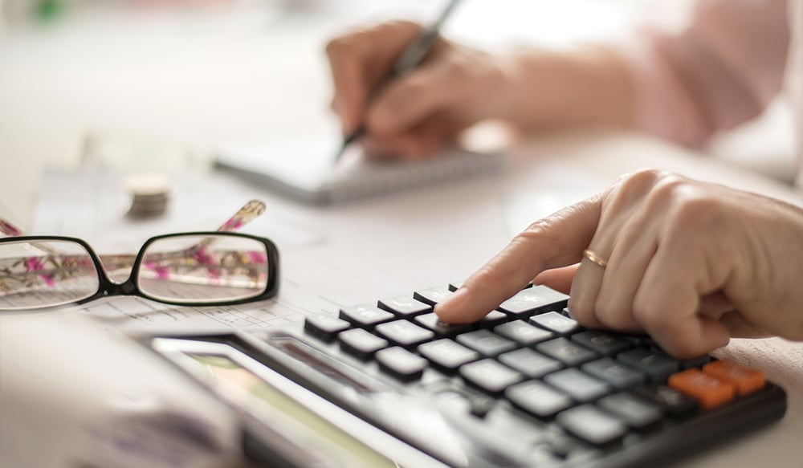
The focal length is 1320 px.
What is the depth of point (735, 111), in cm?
81.6
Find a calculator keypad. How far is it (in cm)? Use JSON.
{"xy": [536, 368], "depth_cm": 38.1}
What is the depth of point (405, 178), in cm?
63.1
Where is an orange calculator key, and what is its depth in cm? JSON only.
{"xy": [703, 388], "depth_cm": 37.6}
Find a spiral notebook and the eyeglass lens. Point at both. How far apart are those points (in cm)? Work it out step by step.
Spiral notebook: pixel (348, 173), depth ≈ 62.3 cm
Eyeglass lens: pixel (203, 268), depth ≈ 47.6 cm
Gap across the image ≈ 6.2 cm
Depth gap = 62.3 − 47.6 = 14.7 cm
Total distance = √(gap across the image² + depth gap²) = √(6.2² + 14.7²) = 16.0 cm
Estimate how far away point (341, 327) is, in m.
0.410
